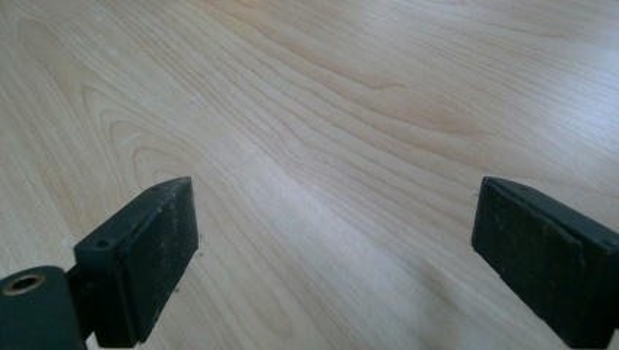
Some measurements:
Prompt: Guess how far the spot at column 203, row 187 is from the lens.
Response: It's 15.4 cm away.

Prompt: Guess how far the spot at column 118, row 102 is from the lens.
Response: It's 19.4 cm away.

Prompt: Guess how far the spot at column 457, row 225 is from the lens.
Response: It's 13.3 cm away.

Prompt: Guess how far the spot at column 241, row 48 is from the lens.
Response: It's 21.3 cm away.

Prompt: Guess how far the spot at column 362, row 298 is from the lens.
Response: It's 12.0 cm away.

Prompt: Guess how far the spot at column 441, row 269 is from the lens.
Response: It's 12.3 cm away.

